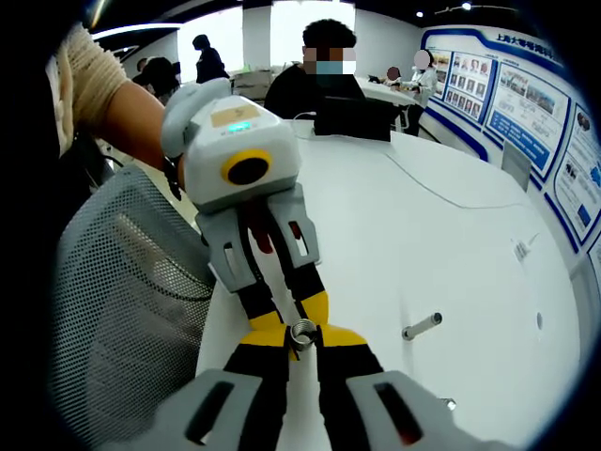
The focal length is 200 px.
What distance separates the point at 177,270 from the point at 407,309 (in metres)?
0.272

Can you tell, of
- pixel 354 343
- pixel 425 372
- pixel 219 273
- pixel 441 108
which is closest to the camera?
pixel 354 343

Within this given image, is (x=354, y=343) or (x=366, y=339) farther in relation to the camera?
(x=366, y=339)

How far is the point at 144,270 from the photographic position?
15.7 centimetres

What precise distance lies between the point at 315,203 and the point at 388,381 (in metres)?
0.280

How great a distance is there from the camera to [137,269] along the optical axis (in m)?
0.150

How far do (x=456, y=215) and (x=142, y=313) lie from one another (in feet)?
1.716

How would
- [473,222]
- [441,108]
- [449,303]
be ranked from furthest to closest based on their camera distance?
[441,108]
[473,222]
[449,303]

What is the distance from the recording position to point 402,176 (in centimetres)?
38.5

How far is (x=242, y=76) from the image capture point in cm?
309.6

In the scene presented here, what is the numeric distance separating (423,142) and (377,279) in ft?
1.980

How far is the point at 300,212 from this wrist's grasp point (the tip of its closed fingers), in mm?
80

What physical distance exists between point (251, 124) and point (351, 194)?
0.267 meters

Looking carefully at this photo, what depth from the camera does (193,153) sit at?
0.079 meters

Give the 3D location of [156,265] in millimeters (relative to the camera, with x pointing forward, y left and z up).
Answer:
(171, 162, -36)

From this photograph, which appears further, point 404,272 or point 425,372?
point 404,272

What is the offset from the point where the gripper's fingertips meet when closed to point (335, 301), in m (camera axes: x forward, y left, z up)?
(0.082, -0.031, -0.014)

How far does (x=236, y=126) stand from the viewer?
0.270 feet

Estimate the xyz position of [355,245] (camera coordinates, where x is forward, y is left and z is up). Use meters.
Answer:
(0.258, -0.068, -0.018)

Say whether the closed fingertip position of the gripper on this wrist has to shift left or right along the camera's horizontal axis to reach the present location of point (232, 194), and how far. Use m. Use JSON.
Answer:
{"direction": "left", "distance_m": 0.050}

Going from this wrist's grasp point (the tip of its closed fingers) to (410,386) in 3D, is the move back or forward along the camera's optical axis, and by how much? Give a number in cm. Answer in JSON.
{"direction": "back", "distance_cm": 8.0}

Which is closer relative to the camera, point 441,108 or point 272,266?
point 272,266

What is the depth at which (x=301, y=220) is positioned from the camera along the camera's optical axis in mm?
147

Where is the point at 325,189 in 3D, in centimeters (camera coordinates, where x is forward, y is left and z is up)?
(33.6, -3.7, 7.5)

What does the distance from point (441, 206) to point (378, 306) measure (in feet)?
0.871

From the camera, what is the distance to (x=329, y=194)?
0.326 meters

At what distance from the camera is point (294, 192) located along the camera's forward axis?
15.1cm
